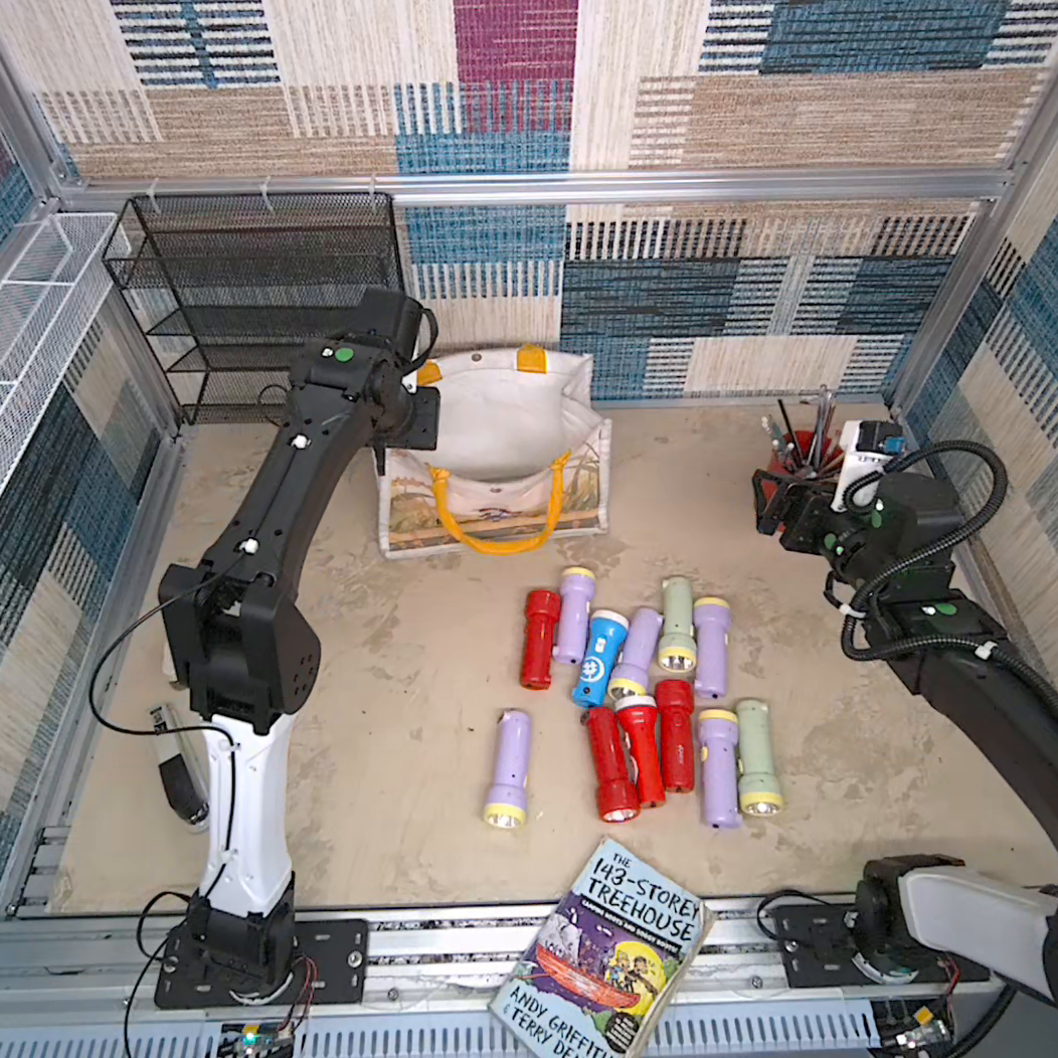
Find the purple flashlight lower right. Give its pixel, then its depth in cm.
(720, 740), 86.2 cm
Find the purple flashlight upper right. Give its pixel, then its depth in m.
(712, 614), 0.953 m
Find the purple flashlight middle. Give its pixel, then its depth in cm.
(631, 676), 90.2 cm
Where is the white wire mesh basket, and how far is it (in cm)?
(40, 310), 87.0 cm
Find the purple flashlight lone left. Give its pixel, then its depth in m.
(513, 722), 0.878 m
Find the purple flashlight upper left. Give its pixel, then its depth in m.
(576, 583), 0.989 m
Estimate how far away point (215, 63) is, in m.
0.85
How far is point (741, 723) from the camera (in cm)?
87.0
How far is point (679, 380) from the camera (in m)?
1.25
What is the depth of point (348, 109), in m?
0.89
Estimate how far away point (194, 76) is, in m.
0.86
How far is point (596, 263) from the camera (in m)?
1.08
